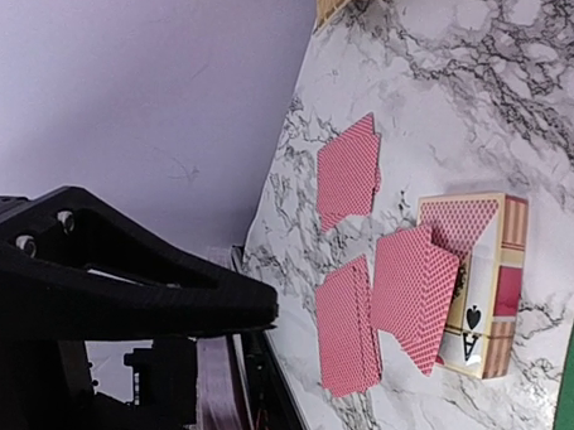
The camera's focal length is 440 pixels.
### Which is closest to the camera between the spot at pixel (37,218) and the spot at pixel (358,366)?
Pretty sure it's the spot at pixel (37,218).

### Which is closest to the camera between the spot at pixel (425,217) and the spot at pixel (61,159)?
Pretty sure it's the spot at pixel (425,217).

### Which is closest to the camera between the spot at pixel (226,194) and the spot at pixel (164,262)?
Pretty sure it's the spot at pixel (164,262).

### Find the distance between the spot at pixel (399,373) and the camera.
Approximately 0.266 m.

